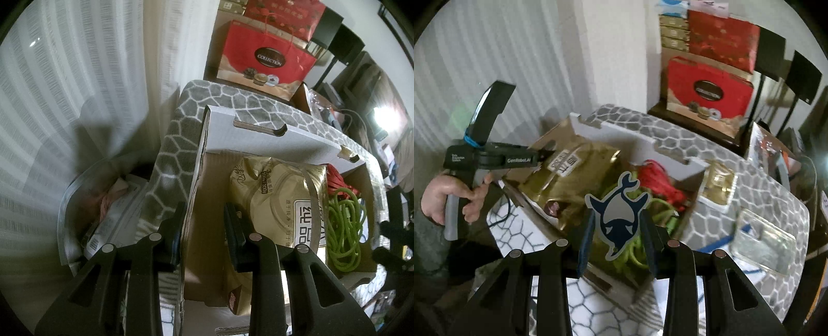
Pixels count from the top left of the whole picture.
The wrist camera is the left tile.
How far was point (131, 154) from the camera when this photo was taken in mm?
411

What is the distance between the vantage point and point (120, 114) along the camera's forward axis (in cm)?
28.5

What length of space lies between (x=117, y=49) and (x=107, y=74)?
1.95 inches

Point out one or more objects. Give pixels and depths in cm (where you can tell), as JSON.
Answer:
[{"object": "honeycomb-patterned table", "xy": [233, 101], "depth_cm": 22.9}, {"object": "cardboard box", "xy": [259, 134], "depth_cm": 14.6}, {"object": "red cord", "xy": [336, 181]}, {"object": "green cord", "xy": [344, 232]}, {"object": "gold tissue pack", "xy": [282, 196], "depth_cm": 10.5}]

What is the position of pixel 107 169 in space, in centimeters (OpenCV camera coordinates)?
(-26.6, 0.5, 37.2)

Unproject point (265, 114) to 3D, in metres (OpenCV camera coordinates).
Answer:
(0.092, -0.082, 0.229)

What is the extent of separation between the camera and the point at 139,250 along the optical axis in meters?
0.067

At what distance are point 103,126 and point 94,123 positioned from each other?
2.9cm

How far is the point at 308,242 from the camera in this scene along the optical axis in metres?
0.087

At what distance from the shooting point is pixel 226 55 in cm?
44.5

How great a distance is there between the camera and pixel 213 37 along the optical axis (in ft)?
1.393

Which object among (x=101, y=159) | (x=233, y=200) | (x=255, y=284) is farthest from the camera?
(x=101, y=159)

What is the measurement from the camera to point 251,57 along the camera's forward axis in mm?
434

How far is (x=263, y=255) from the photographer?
64mm

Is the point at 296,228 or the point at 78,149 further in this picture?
the point at 78,149

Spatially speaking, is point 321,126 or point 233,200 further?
point 321,126

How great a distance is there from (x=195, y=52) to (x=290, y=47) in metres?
0.335

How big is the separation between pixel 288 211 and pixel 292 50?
1.800 ft
